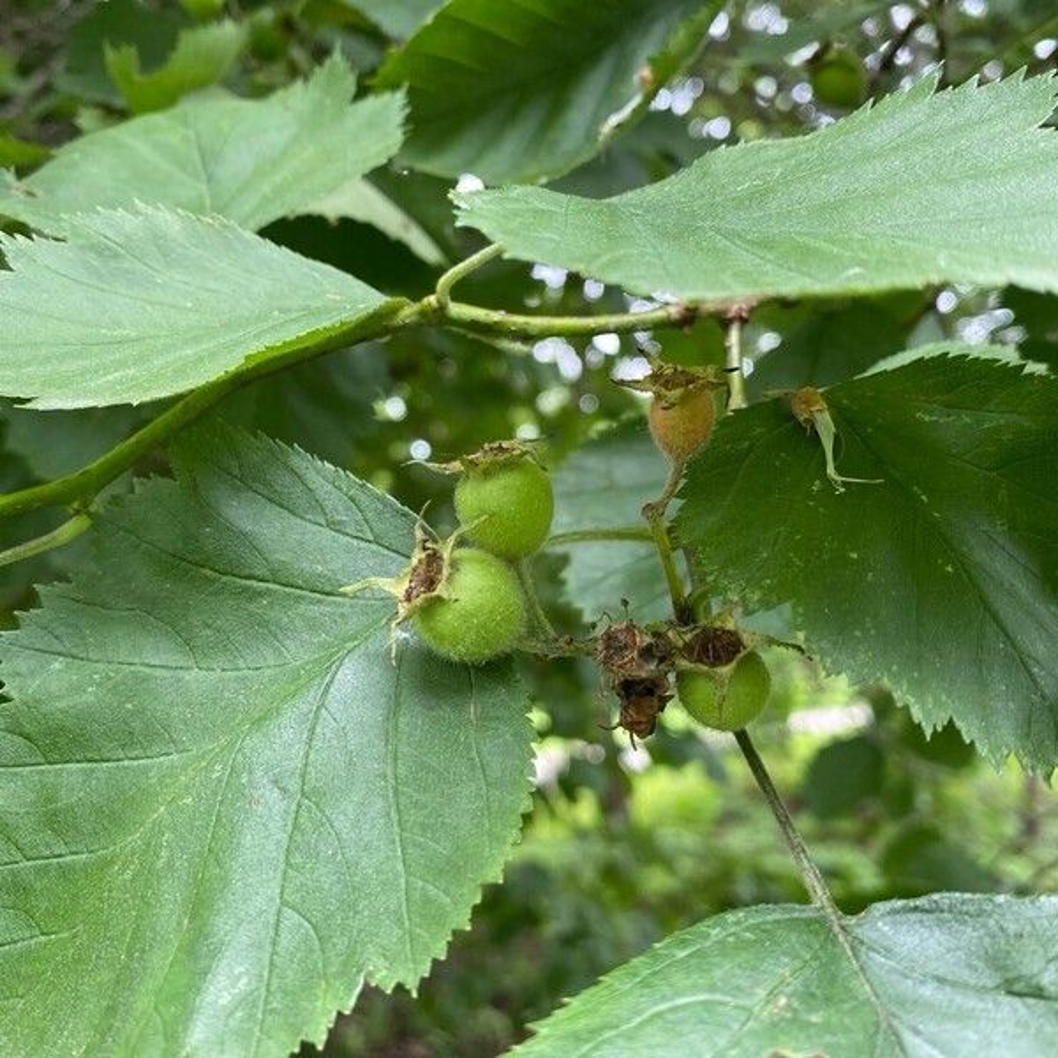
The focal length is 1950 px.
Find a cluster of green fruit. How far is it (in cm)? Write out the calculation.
Pixel: (498, 600)
Opposite edges: (420, 529), (766, 699)
Apparent size = √((766 − 420)² + (699 − 529)²) = 386 px
True size ≈ 4.2 cm
Depth = focal length × true size ÷ apparent size = 1950 × 4.2 ÷ 386 = 21.2 cm
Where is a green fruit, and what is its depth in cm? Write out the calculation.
Pixel: (473, 609)
Opposite edges: (445, 655), (505, 563)
Apparent size = √((505 − 445)² + (655 − 563)²) = 110 px
True size ≈ 1.2 cm
Depth = focal length × true size ÷ apparent size = 1950 × 1.2 ÷ 110 = 21.3 cm
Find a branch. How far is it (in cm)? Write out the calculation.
Pixel: (565, 323)
Opposite edges: (441, 320), (706, 309)
Apparent size = √((706 − 441)² + (320 − 309)²) = 265 px
True size ≈ 3.1 cm
Depth = focal length × true size ÷ apparent size = 1950 × 3.1 ÷ 265 = 22.8 cm
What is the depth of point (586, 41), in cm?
30.2
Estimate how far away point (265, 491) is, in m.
0.228
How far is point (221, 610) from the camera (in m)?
0.222
